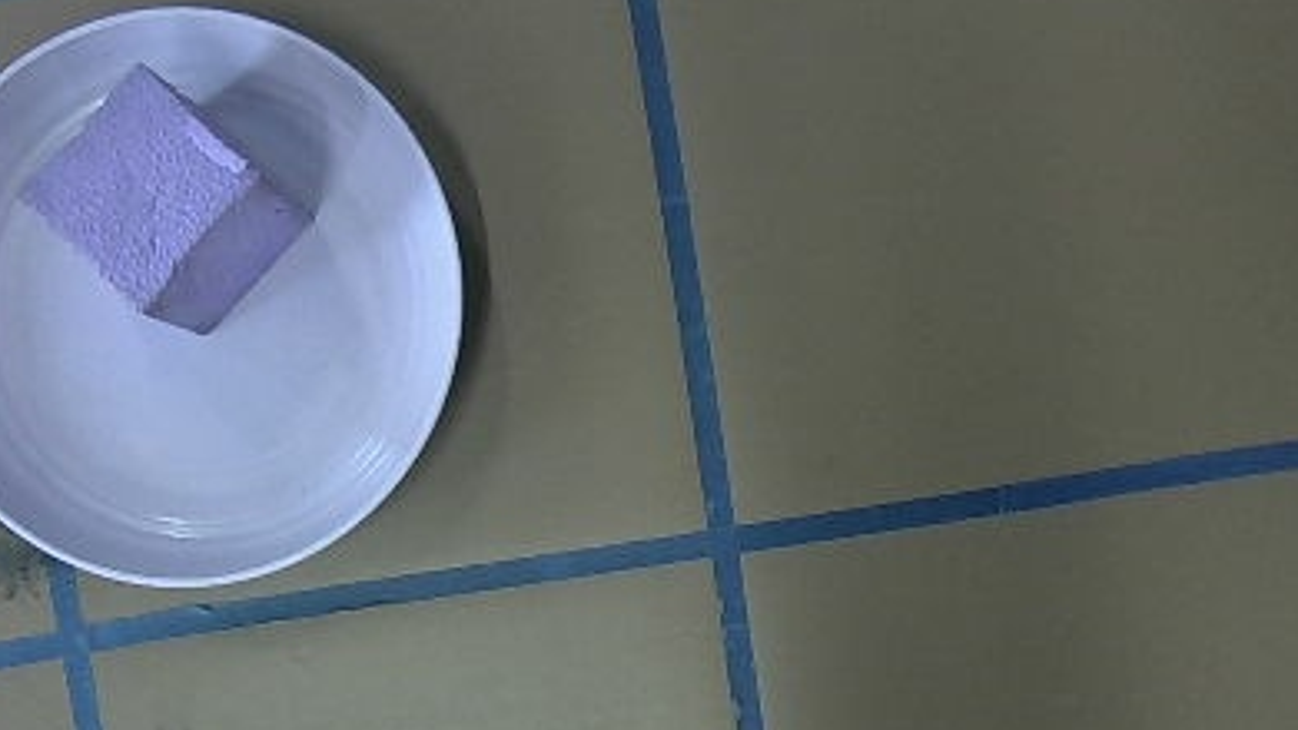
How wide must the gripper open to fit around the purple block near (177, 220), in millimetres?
The purple block near (177, 220) measures 75 millimetres across.

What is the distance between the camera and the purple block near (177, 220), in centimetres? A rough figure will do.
From the lens, the purple block near (177, 220) is about 48 centimetres away.

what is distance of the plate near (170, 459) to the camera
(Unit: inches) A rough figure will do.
From where the picture was taken, the plate near (170, 459) is about 22 inches away.

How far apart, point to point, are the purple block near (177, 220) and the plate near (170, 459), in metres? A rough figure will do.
As the crow flies, the purple block near (177, 220) to the plate near (170, 459) is 0.10 metres.

